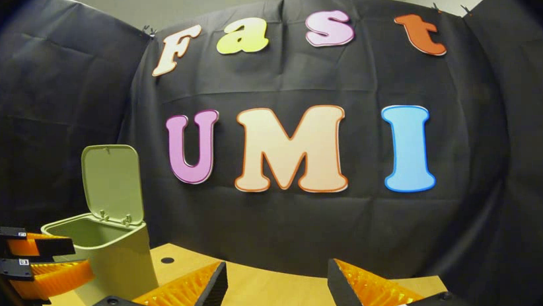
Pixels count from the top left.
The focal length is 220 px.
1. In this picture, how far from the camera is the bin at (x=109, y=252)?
Roughly 0.227 m.
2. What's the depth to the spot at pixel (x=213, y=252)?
Roughly 0.697 m.
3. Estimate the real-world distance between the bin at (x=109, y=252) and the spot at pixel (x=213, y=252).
Roughly 0.534 m.
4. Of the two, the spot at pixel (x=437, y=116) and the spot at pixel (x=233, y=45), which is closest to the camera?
The spot at pixel (x=437, y=116).
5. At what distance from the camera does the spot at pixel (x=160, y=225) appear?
Roughly 0.788 m.
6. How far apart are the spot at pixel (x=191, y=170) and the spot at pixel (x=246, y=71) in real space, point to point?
Roughly 0.466 m.
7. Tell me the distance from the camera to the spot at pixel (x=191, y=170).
Roughly 0.735 m.
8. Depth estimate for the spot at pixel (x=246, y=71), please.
Roughly 0.742 m.
